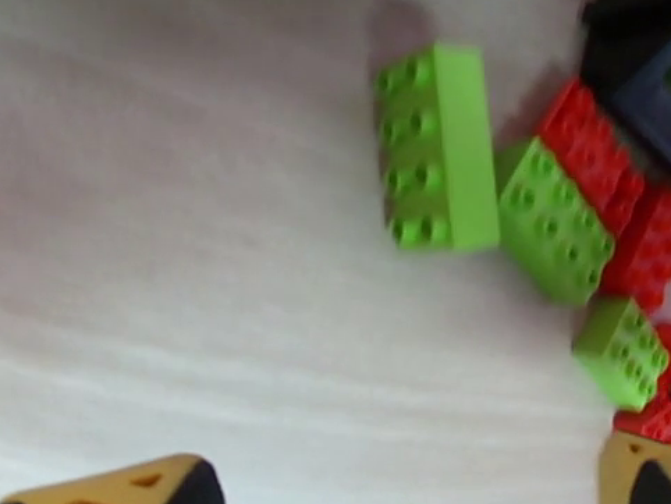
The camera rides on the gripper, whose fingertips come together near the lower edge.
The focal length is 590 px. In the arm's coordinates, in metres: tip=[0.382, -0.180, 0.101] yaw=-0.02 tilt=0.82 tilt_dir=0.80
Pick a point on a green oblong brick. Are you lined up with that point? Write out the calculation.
Green oblong brick: at (433, 146)
Going straight down, the gripper lands at: (243, 387)
Gap right in the picture ≈ 0.050 m
Gap up in the picture ≈ 0.074 m
Picture right, in the arm's axes = (cos(yaw), sin(yaw)) = (cos(-0.02), sin(-0.02)) = (1.000, -0.020)
Picture up, in the arm's axes = (-sin(yaw), cos(yaw)) = (0.020, 1.000)
Move = gap right · picture right + gap up · picture up = 0.050 · (1.000, -0.020) + 0.074 · (0.020, 1.000) = (0.051, 0.073) m
New position = tip + move = (0.382, -0.180) + (0.051, 0.073) = (0.433, -0.107) m
Length of the move = √(0.051² + 0.073²) = 0.089 m
Lined up (within 0.02 m)? 0.089 ≥ 0.02, so no
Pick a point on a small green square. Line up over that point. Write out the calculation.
Small green square: at (618, 350)
Going straight down, the gripper lands at: (243, 387)
Gap right in the picture ≈ 0.156 m
Gap up in the picture ≈ -0.001 m
Picture right, in the arm's axes = (cos(yaw), sin(yaw)) = (cos(-0.02), sin(-0.02)) = (1.000, -0.020)
Picture up, in the arm's axes = (-sin(yaw), cos(yaw)) = (0.020, 1.000)
Move = gap right · picture right + gap up · picture up = 0.156 · (1.000, -0.020) + (-0.001) · (0.020, 1.000) = (0.156, -0.004) m
New position = tip + move = (0.382, -0.180) + (0.156, -0.004) = (0.538, -0.184) m
Length of the move = √(0.156² + (-0.004)²) = 0.156 m
Lined up to begin with (within 0.02 m)? 0.156 ≥ 0.02, so no
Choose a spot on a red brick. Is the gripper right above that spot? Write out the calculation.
Red brick: at (593, 149)
Going straight down, the gripper lands at: (243, 387)
Gap right in the picture ≈ 0.137 m
Gap up in the picture ≈ 0.085 m
Picture right, in the arm's axes = (cos(yaw), sin(yaw)) = (cos(-0.02), sin(-0.02)) = (1.000, -0.020)
Picture up, in the arm's axes = (-sin(yaw), cos(yaw)) = (0.020, 1.000)
Move = gap right · picture right + gap up · picture up = 0.137 · (1.000, -0.020) + 0.085 · (0.020, 1.000) = (0.139, 0.082) m
New position = tip + move = (0.382, -0.180) + (0.139, 0.082) = (0.521, -0.098) m
Length of the move = √(0.139² + 0.082²) = 0.161 m
Lined up (within 0.02 m)? 0.161 ≥ 0.02, so no
